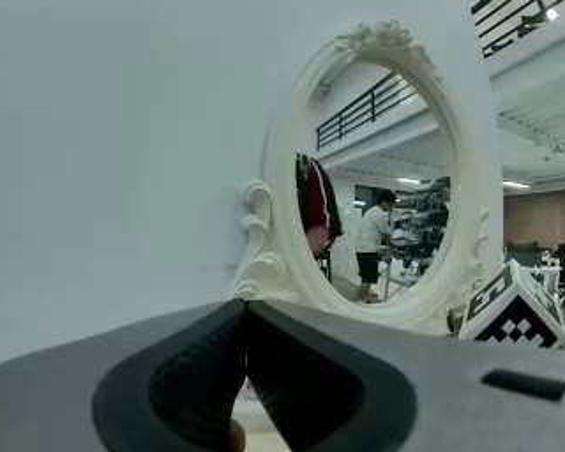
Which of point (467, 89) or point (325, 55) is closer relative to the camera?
point (325, 55)

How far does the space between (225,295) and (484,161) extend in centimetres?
76.9

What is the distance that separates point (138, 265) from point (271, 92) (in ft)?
1.403

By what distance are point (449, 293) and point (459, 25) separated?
853 mm

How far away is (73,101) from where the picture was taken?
395mm

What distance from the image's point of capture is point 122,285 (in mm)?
454

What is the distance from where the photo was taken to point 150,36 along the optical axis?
42.0cm

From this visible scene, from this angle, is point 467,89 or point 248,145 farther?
point 467,89

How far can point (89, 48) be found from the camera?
389 mm

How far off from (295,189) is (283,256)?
0.124 meters

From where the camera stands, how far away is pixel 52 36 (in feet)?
1.179

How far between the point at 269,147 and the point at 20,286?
0.585 m

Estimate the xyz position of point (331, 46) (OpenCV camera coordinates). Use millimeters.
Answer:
(116, -375, 491)

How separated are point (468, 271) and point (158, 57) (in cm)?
86.4

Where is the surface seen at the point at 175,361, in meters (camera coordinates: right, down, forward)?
(-0.030, 0.041, 0.072)

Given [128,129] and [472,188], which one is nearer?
[128,129]

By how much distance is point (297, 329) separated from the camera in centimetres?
9.4

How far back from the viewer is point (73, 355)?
0.208ft

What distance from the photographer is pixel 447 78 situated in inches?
24.94

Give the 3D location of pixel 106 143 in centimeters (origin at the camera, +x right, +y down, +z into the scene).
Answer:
(-33.5, -14.9, 42.4)

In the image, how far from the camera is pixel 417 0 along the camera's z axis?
614mm
